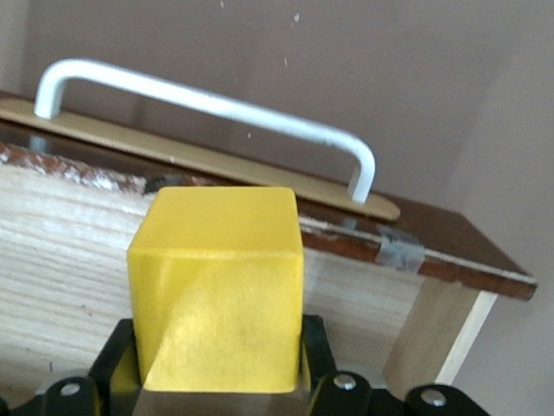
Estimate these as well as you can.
Question: If you set aside whichever of the yellow block located at (214, 287) and the handle is farther from the camera, is the handle what remains?
Answer: no

Question: If the yellow block located at (214, 287) and the handle were slid sideways until both sat on one line of sight from the camera, which would block the view of the other, the yellow block located at (214, 287) or the handle?
Answer: the yellow block

